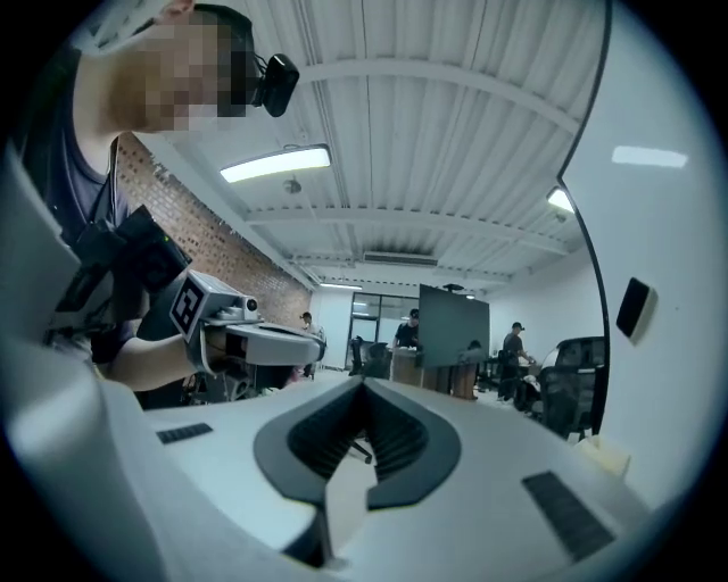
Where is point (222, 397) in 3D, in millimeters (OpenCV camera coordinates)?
(-164, 127, 149)

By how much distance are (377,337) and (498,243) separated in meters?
3.407

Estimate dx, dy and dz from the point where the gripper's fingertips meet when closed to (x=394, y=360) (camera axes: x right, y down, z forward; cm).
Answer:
(39.2, 81.4, 186.5)

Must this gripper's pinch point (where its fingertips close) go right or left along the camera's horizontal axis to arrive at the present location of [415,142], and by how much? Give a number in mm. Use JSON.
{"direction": "right", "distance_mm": 521}

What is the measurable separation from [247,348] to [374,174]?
214.9 cm

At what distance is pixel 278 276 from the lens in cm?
371.7

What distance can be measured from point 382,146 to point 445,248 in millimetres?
2276

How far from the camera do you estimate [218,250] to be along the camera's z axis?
6.765ft

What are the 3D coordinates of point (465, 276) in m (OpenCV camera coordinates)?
(2.525, -0.304, 3.829)

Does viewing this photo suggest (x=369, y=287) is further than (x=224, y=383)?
Yes

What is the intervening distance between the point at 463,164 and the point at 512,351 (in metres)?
3.258

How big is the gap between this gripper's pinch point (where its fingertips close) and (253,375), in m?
0.153

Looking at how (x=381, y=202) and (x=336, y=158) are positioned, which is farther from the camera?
(x=381, y=202)

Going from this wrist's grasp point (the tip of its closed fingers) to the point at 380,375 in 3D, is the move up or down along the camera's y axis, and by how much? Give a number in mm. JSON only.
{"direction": "down", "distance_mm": 732}

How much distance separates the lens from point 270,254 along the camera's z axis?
10.718ft

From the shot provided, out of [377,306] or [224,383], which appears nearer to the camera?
[224,383]

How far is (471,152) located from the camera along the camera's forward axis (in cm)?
127.0

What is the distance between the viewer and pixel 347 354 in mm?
4317

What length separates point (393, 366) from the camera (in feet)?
6.419

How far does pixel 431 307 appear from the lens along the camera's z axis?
1.462m

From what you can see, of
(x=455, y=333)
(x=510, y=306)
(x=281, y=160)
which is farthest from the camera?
(x=510, y=306)

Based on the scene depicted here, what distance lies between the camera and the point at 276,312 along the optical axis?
374.9cm

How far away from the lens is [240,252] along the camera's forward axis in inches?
98.93

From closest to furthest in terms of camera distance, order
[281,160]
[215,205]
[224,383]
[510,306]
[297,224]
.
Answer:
[224,383] → [281,160] → [215,205] → [297,224] → [510,306]

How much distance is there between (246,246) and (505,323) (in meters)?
5.958

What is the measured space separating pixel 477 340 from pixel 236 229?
369.5cm

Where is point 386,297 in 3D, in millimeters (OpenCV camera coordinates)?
(621, 209, 4432)
